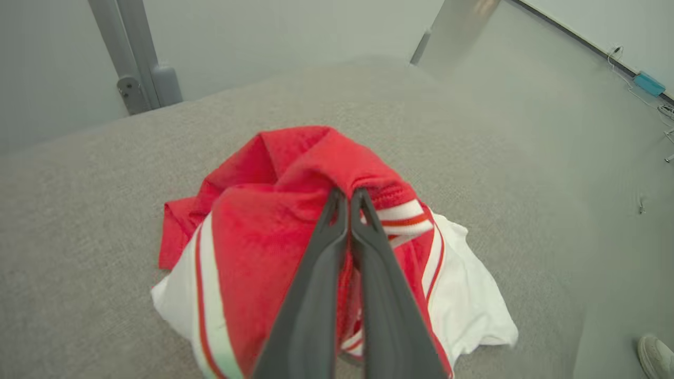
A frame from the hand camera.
What is the Euclidean distance between the surface at (x=142, y=208) and the surface at (x=132, y=45)? (Unit: m) Just the number.
0.407
How far off is the surface at (x=119, y=271) from whoever took this picture? (Unit: m) Just the number.
0.167
In this picture, how far from the camera is the surface at (x=122, y=151)? (Unit: m) Just the number.
0.231
Let me know whether the surface at (x=169, y=160) is farther from the camera than 0.12 meters. (Y/N)
Y
Quick one: depth of the surface at (x=142, y=208)? (Unit: m) Just the number.
0.198
Compute the depth of the surface at (x=132, y=45) in camera coordinates. (Unit: m) Just the number.
0.434
need distance the surface at (x=169, y=160) to the surface at (x=122, y=151)
(Unit: m) Just the number.
0.046
